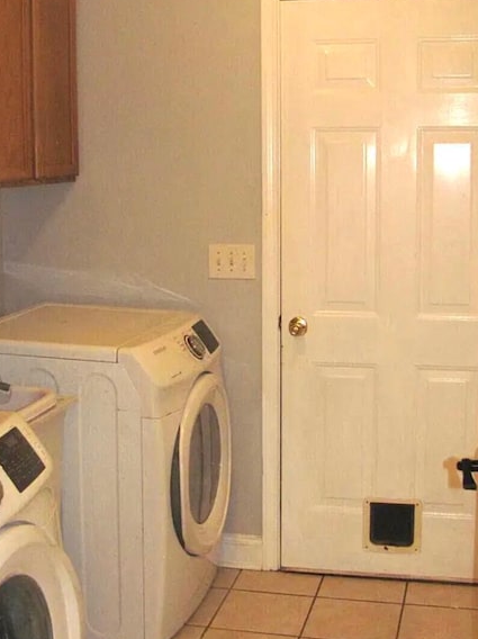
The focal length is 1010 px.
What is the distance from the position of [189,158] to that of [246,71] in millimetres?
351

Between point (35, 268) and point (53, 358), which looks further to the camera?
point (35, 268)

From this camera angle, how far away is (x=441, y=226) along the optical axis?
3338 mm

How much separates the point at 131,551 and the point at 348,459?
902 millimetres

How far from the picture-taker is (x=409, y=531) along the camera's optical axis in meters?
3.50

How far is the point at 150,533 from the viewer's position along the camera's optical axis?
9.64ft

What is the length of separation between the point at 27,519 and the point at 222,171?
1.63 m

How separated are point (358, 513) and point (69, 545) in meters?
1.06

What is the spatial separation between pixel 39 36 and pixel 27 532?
180 cm

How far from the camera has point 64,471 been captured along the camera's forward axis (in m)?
2.96

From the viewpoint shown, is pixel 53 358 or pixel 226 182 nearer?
pixel 53 358

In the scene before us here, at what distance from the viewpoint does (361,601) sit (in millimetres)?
3371

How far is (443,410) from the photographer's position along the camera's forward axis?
3419 mm

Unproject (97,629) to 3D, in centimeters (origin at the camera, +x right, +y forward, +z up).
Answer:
(-43, 304, -93)

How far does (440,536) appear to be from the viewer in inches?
137

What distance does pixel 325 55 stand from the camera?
3326mm

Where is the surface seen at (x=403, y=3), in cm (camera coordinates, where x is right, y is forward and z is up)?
(53, 325, 102)

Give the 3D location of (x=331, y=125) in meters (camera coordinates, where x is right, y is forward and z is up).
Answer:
(0.31, 3.35, 0.65)

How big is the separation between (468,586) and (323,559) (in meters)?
0.50

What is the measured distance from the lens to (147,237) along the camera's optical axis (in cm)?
353
